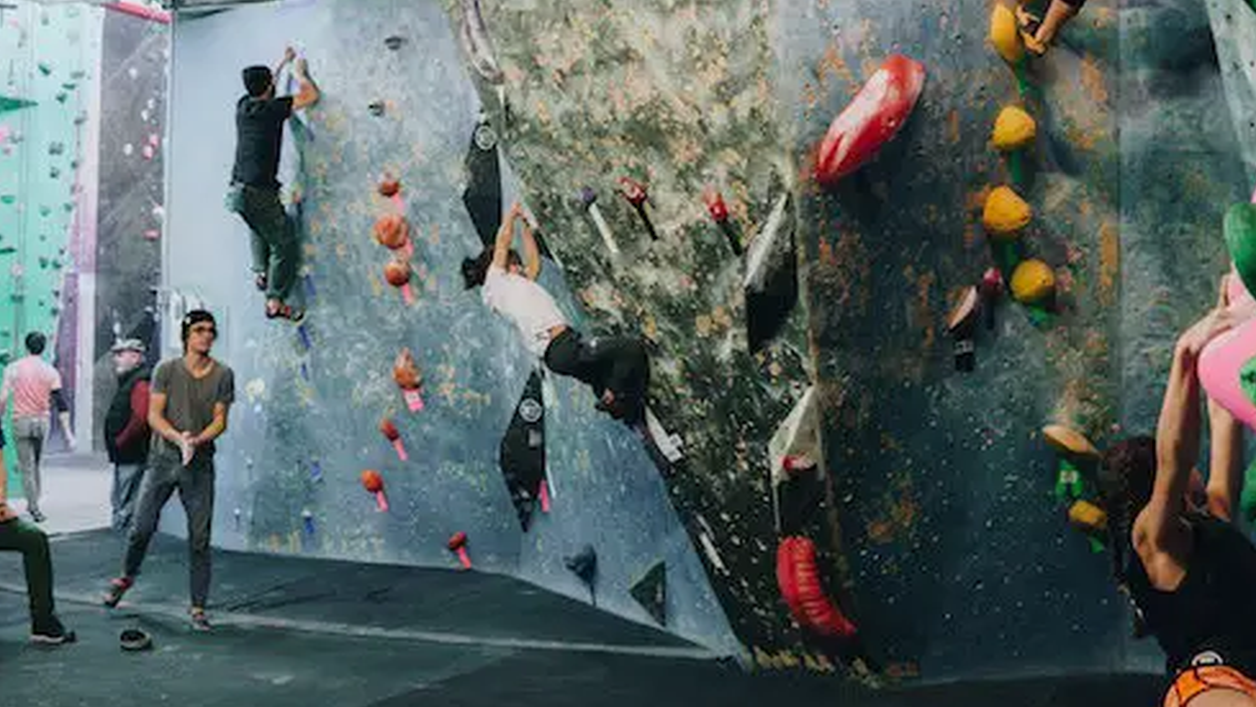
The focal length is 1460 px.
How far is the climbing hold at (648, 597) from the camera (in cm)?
687.5
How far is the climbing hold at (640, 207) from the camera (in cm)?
543.8
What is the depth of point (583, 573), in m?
7.46
